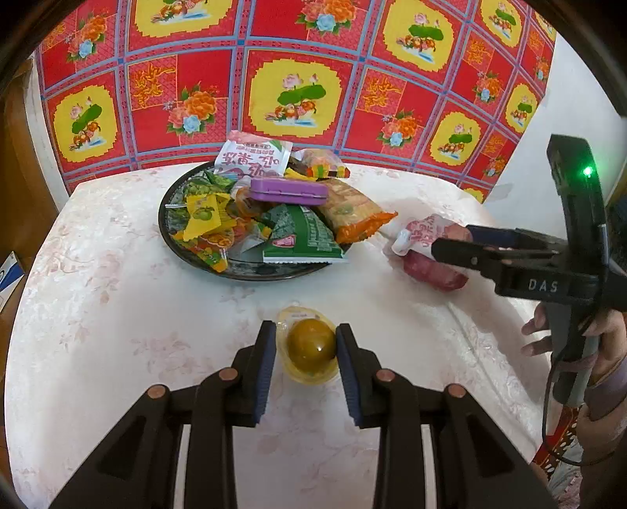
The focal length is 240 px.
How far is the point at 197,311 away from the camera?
0.146 meters

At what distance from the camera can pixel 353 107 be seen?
0.879 feet

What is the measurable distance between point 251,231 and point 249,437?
0.134m

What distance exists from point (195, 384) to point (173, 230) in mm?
117

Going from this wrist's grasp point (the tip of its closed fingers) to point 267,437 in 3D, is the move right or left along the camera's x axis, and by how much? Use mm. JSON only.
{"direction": "left", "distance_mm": 20}

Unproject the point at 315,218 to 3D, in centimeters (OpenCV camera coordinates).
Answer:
(0.8, -3.3, 16.1)

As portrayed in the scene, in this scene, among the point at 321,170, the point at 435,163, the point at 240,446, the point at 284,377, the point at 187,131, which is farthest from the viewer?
the point at 435,163

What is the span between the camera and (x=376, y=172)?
12.13 inches

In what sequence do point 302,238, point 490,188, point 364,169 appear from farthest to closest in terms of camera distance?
point 490,188 > point 364,169 > point 302,238

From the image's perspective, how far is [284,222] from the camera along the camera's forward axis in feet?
0.524

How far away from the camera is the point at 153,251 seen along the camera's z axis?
16.9 centimetres

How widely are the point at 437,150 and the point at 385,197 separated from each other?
195mm

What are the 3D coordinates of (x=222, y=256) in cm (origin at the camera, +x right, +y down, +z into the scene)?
(-5.0, -0.6, 14.3)

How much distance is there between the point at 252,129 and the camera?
268 mm

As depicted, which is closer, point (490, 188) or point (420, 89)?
point (420, 89)

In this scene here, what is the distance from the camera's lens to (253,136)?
0.216 m

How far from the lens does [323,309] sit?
0.539 feet

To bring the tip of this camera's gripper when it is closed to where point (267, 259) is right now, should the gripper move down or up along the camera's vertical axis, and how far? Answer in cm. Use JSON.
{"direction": "up", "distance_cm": 3.9}

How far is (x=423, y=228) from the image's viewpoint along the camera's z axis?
0.206m

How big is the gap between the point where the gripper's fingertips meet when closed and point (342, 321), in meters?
0.041

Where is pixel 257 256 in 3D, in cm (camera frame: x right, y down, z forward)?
(-3.4, -0.7, 17.5)

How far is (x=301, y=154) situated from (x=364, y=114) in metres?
0.136

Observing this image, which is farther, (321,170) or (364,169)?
(364,169)

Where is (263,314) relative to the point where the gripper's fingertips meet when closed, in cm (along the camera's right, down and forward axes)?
(-2.6, -0.3, 2.4)

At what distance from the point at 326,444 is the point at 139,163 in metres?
0.373

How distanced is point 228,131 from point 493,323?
37.6 cm

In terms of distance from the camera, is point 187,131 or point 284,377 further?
point 187,131
